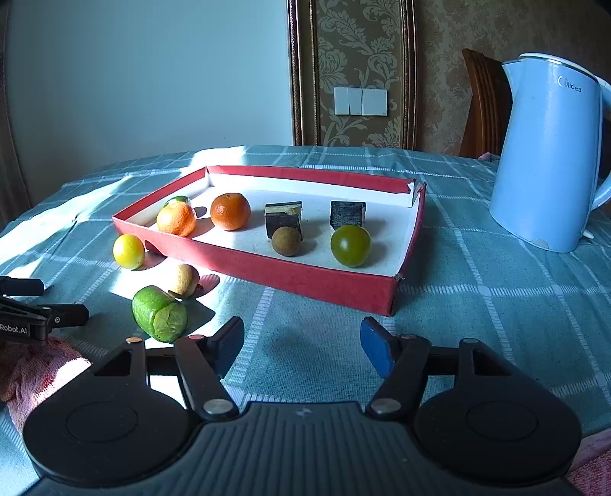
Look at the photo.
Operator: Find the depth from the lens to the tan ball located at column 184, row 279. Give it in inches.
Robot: 8.1 in
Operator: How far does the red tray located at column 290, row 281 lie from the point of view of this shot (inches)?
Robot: 8.1 in
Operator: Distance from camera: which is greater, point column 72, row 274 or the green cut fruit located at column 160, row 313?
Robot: Point column 72, row 274
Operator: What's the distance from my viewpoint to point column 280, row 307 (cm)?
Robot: 20.6 cm
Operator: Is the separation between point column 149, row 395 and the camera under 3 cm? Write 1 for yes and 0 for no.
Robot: 0
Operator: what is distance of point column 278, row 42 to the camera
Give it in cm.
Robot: 69.8 cm
